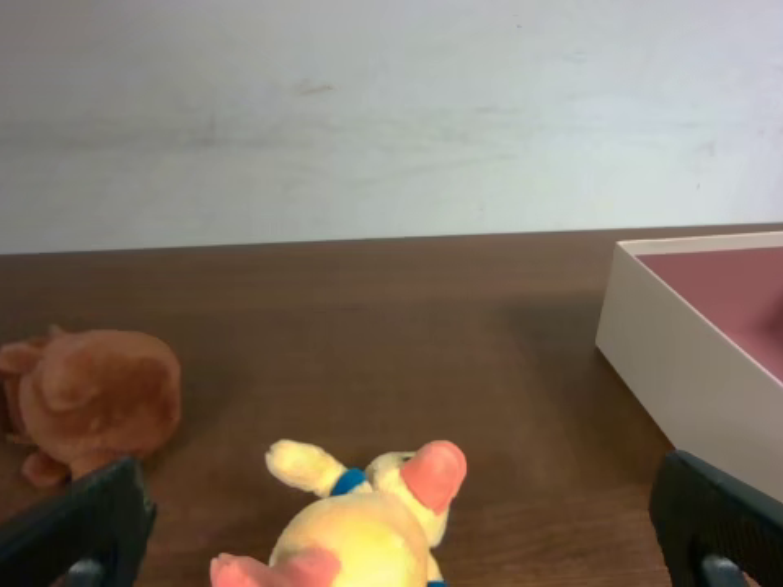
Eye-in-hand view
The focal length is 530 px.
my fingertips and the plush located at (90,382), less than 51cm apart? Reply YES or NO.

YES.

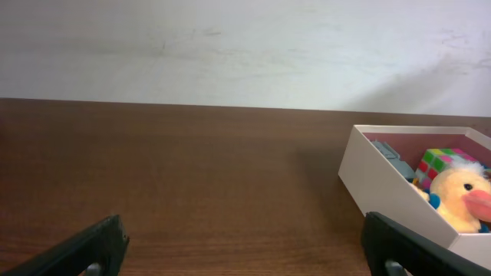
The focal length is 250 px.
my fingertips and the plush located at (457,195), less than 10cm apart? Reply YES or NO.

NO.

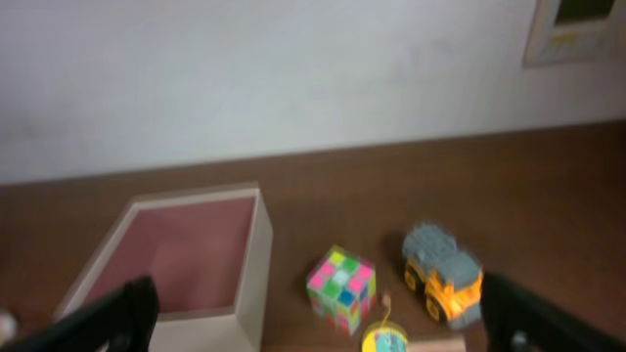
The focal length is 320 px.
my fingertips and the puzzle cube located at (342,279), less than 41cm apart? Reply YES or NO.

YES.

